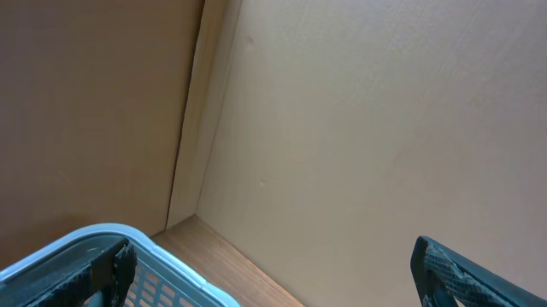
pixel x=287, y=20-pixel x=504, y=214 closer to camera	pixel x=504, y=214
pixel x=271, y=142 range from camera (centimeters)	67.5
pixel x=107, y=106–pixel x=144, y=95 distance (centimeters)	7.2
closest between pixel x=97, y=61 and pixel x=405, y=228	pixel x=97, y=61
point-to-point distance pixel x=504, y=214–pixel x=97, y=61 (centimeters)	72.3
